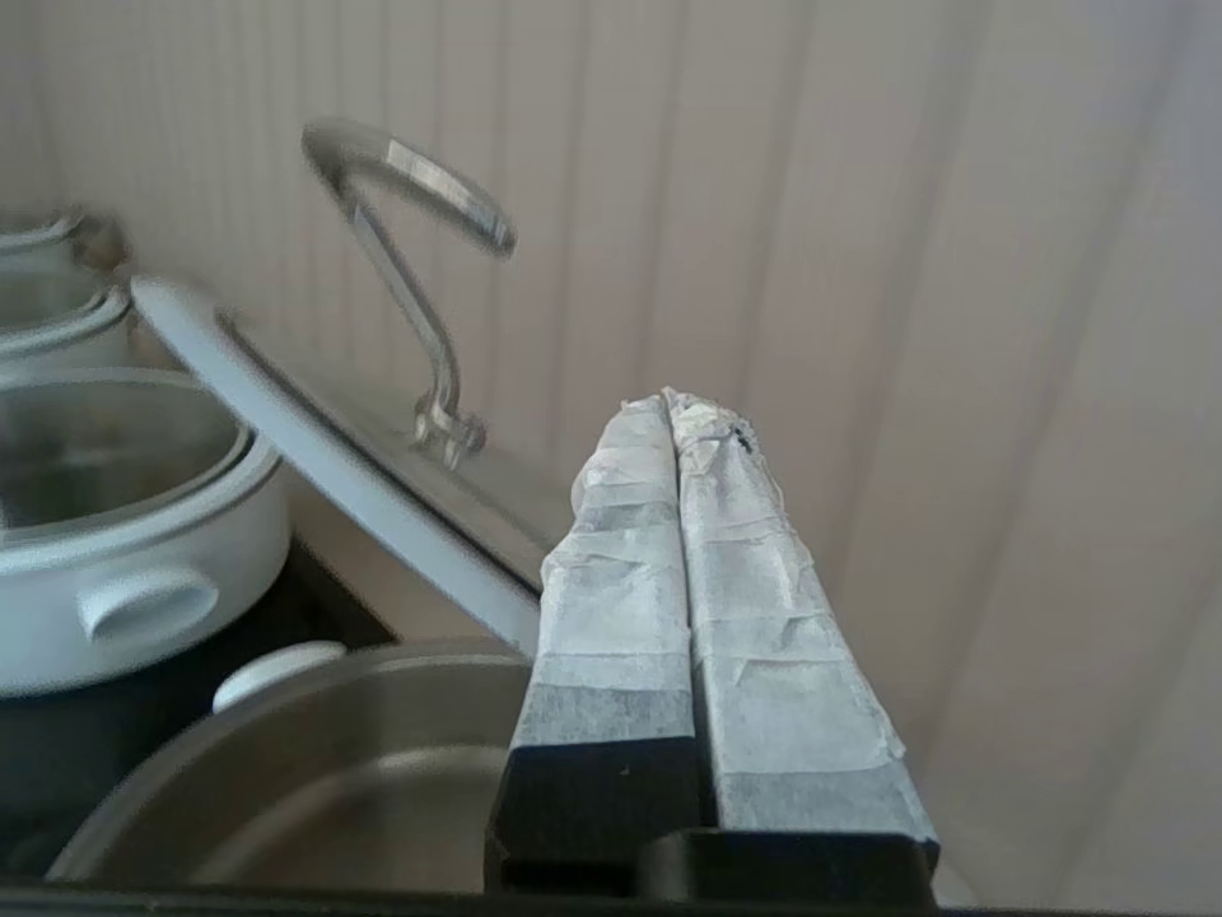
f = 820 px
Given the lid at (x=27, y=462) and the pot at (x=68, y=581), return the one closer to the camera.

Comparing how far the lid at (x=27, y=462) and the pot at (x=68, y=581) are from the camera, the nearer is the pot.

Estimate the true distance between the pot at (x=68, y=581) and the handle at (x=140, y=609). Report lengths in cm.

distance from the pot at (x=68, y=581) to the handle at (x=140, y=609) is roughly 4.6 cm

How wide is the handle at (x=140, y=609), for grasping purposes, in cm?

In reality, the handle at (x=140, y=609) is 4.9 cm wide.

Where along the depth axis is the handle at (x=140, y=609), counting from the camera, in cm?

Measured from the camera, the handle at (x=140, y=609) is 52.5 cm away.

